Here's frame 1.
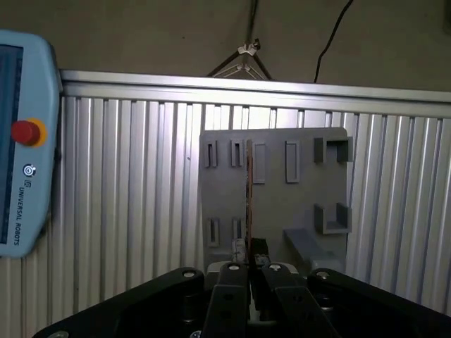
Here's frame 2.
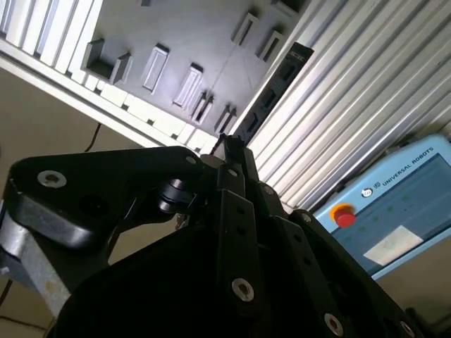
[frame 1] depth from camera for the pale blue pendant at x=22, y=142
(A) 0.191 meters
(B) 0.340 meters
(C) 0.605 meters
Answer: B
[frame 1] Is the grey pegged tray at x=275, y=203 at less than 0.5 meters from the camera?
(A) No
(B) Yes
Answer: B
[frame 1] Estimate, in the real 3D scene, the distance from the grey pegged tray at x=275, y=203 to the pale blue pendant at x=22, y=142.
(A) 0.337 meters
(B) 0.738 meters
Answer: A
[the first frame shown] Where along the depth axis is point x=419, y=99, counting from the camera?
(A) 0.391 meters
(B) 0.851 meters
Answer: A
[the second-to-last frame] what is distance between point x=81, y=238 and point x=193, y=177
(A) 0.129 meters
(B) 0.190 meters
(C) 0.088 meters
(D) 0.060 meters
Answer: B
